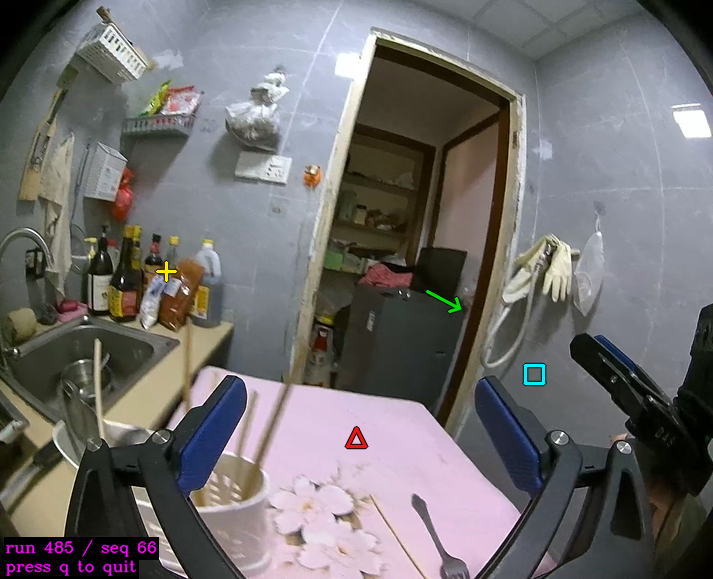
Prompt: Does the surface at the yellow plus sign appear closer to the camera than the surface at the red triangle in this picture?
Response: no

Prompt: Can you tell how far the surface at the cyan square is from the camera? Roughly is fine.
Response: Depth: 830 millimeters.

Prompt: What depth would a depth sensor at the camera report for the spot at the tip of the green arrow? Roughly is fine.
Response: About 1384 millimeters.

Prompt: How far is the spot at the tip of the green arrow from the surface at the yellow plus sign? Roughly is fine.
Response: They're about 1340 millimeters apart.

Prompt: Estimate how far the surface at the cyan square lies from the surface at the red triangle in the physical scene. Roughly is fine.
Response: Approximately 792 millimeters.

